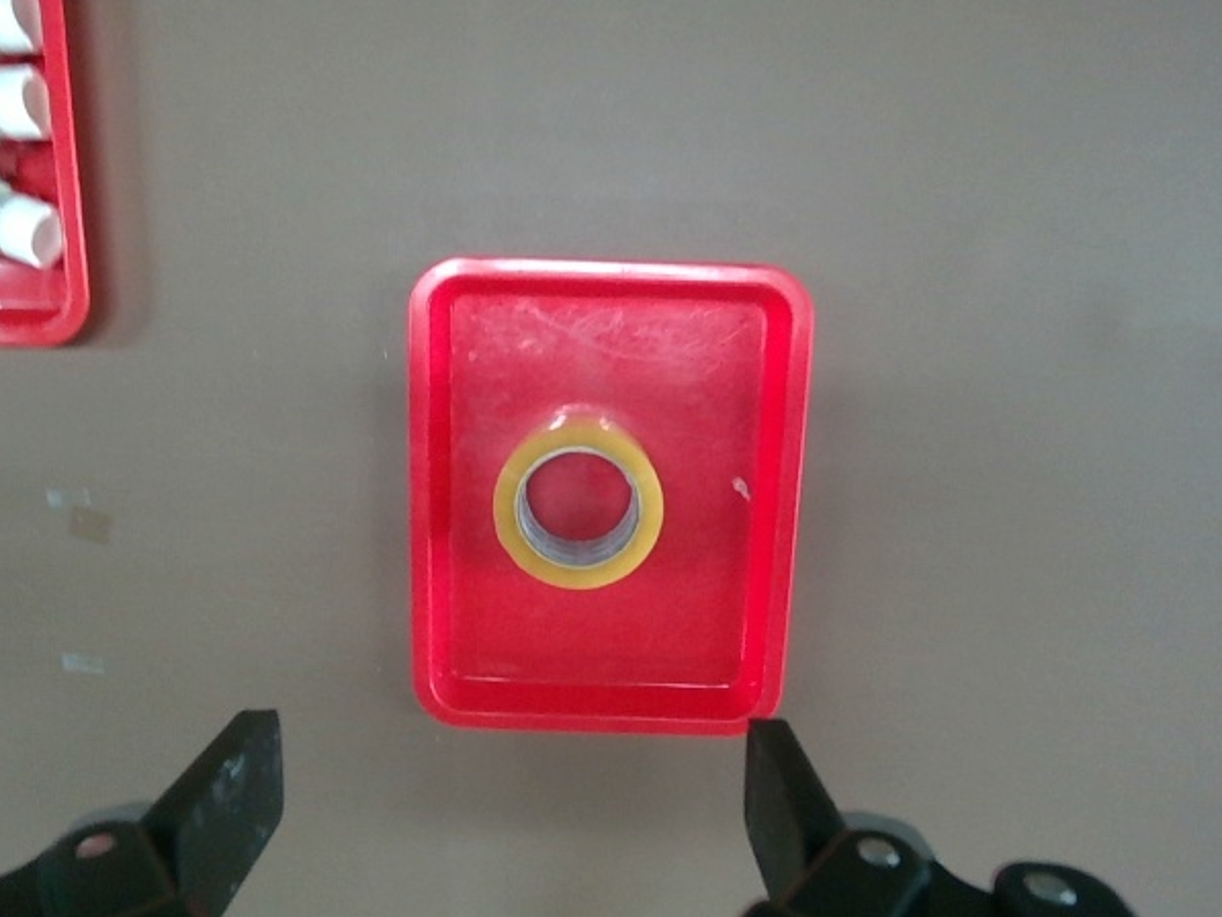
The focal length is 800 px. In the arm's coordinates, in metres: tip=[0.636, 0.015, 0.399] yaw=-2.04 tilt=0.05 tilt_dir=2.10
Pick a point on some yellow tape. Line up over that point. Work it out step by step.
Yellow tape: at (578, 502)
Spot straight below the gripper: (565, 452)
Offset right in the picture ≈ 0.007 m
Offset up in the picture ≈ -0.046 m
Picture right, in the arm's axes = (cos(yaw), sin(yaw)) = (cos(-2.04), sin(-2.04)) = (-0.452, -0.892)
Picture up, in the arm's axes = (-sin(yaw), cos(yaw)) = (0.892, -0.452)
Move = offset right × picture right + offset up × picture up = 0.007 × (-0.452, -0.892) + (-0.046) × (0.892, -0.452) = (-0.044, 0.015) m
Goal = tip + move = (0.636, 0.015) + (-0.044, 0.015) = (0.592, 0.030) m
Distance to move = √((-0.044)² + 0.015²) = 0.046 m
Lined up before the move (within 0.02 m)? 0.046 ≥ 0.02, so no
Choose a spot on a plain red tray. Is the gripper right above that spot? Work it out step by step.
Plain red tray: at (606, 709)
Spot straight below the gripper: (565, 452)
Offset right in the picture ≈ 0.027 m
Offset up in the picture ≈ -0.198 m
Picture right, in the arm's axes = (cos(yaw), sin(yaw)) = (cos(-2.04), sin(-2.04)) = (-0.452, -0.892)
Picture up, in the arm's axes = (-sin(yaw), cos(yaw)) = (0.892, -0.452)
Move = offset right × picture right + offset up × picture up = 0.027 × (-0.452, -0.892) + (-0.198) × (0.892, -0.452) = (-0.189, 0.065) m
Goal = tip + move = (0.636, 0.015) + (-0.189, 0.065) = (0.447, 0.080) m
Distance to move = √((-0.189)² + 0.065²) = 0.200 m
Lined up (within 0.02 m)? 0.200 ≥ 0.02, so no
